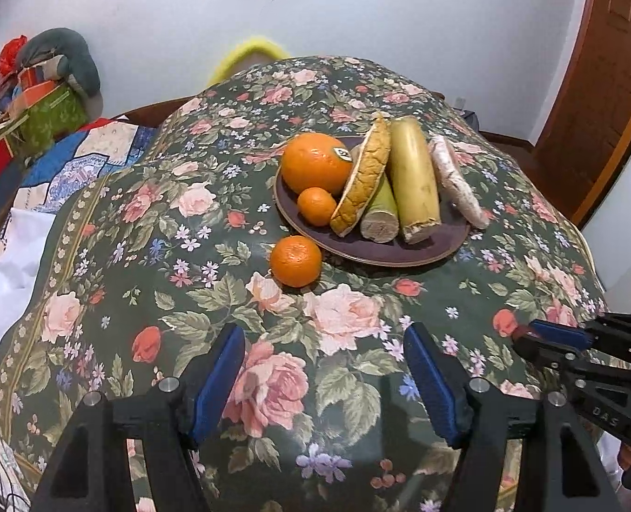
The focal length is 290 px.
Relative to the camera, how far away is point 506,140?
174.5 cm

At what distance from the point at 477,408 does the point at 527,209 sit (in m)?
0.367

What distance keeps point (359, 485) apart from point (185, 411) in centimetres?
10.9

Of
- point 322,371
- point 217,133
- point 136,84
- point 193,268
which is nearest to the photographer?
point 322,371

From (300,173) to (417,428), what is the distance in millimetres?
209

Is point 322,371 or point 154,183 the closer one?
point 322,371

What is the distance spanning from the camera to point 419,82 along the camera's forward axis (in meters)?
1.380

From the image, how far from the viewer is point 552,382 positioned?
0.143 m

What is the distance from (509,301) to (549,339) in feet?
0.170

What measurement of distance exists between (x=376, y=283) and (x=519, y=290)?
0.135 m

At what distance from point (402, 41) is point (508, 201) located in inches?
55.06

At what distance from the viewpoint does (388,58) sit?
4.116ft

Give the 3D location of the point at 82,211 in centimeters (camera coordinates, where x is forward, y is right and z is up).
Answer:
(26.6, -29.1, 5.5)

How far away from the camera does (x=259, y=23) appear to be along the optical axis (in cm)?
101.5

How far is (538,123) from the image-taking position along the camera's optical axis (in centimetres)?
158.7

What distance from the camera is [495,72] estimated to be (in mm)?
1300

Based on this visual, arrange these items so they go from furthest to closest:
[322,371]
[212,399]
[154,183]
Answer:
[154,183] > [322,371] > [212,399]

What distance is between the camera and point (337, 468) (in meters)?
0.122

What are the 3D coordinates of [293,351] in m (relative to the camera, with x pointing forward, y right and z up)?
(0.170, -0.014, -0.059)

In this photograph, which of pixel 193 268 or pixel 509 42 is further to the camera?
pixel 509 42

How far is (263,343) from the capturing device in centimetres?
17.2

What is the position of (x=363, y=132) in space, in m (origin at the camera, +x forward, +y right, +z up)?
(0.429, 0.077, 0.199)

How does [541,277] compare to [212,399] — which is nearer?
[212,399]
